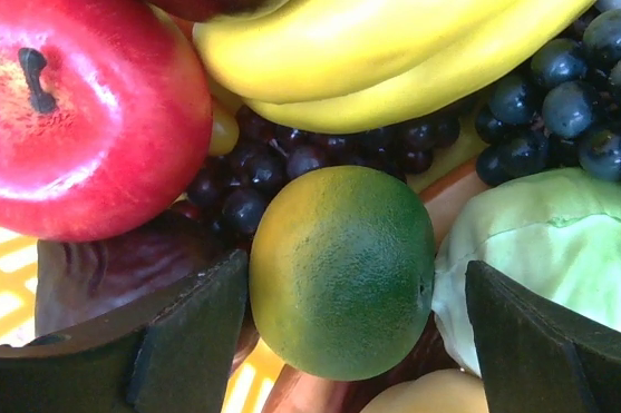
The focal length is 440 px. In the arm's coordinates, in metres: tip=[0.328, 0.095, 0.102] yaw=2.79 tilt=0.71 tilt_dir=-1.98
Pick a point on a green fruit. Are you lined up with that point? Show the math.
Green fruit: pixel (342, 256)
Spot straight below the gripper: (355, 267)
Gap right in the image ≈ -0.004 m
Gap up in the image ≈ 0.010 m
Image right, in the arm's axes = (cos(yaw), sin(yaw)) = (cos(2.79), sin(2.79)) = (-0.939, 0.344)
Image up, in the arm's axes = (-sin(yaw), cos(yaw)) = (-0.344, -0.939)
Move = gap right * image right + gap up * image up = -0.004 * (-0.939, 0.344) + 0.010 * (-0.344, -0.939) = (0.000, -0.011) m
Goal = tip + move = (0.328, 0.095) + (0.000, -0.011) = (0.328, 0.084) m
Length of the move = sqrt(0.000^2 + (-0.011)^2) = 0.011 m
Lined up (within 0.02 m)? 0.011 < 0.02, so yes
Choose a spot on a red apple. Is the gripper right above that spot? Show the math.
Red apple: pixel (104, 108)
Spot straight below the gripper: (355, 267)
Gap right in the image ≈ -0.066 m
Gap up in the image ≈ 0.050 m
Image right, in the arm's axes = (cos(yaw), sin(yaw)) = (cos(2.79), sin(2.79)) = (-0.939, 0.344)
Image up, in the arm's axes = (-sin(yaw), cos(yaw)) = (-0.344, -0.939)
Move = gap right * image right + gap up * image up = -0.066 * (-0.939, 0.344) + 0.050 * (-0.344, -0.939) = (0.045, -0.070) m
Goal = tip + move = (0.328, 0.095) + (0.045, -0.070) = (0.373, 0.025) m
Length of the move = sqrt(0.045^2 + (-0.070)^2) = 0.083 m
Lined up (within 0.02 m)? 0.083 >= 0.02, so no
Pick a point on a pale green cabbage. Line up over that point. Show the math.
Pale green cabbage: pixel (610, 256)
Spot straight below the gripper: (355, 267)
Gap right in the image ≈ 0.071 m
Gap up in the image ≈ 0.012 m
Image right, in the arm's axes = (cos(yaw), sin(yaw)) = (cos(2.79), sin(2.79)) = (-0.939, 0.344)
Image up, in the arm's axes = (-sin(yaw), cos(yaw)) = (-0.344, -0.939)
Move = gap right * image right + gap up * image up = 0.071 * (-0.939, 0.344) + 0.012 * (-0.344, -0.939) = (-0.071, 0.013) m
Goal = tip + move = (0.328, 0.095) + (-0.071, 0.013) = (0.257, 0.108) m
Length of the move = sqrt((-0.071)^2 + 0.013^2) = 0.072 m
Lined up already (within 0.02 m)? 0.072 >= 0.02, so no
